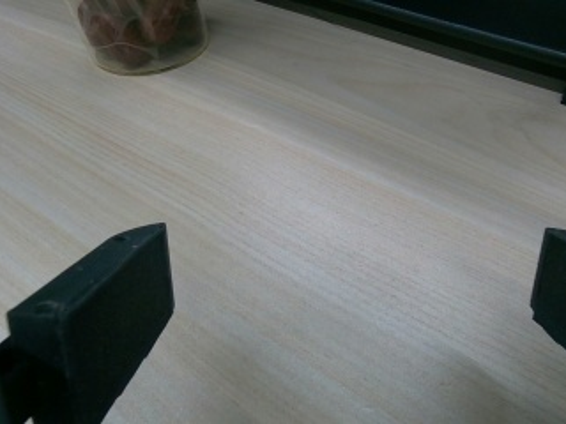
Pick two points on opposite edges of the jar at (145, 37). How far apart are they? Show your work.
Real span ≈ 5.9 cm
Endpoints: (84, 37), (206, 37)
Span in pixels = 206 - 84 = 122 px
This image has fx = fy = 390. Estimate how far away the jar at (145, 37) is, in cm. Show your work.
Distance from the camera = focal length × real span / span in pixels = 390 × 5.9 / 122 = 18.9 cm
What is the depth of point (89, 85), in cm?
19.3
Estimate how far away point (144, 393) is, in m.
0.104
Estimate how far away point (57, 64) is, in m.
0.206
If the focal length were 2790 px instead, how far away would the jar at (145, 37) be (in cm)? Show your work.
Distance from the camera = focal length × real span / span in pixels = 2790 × 5.9 / 122 = 134.9 cm
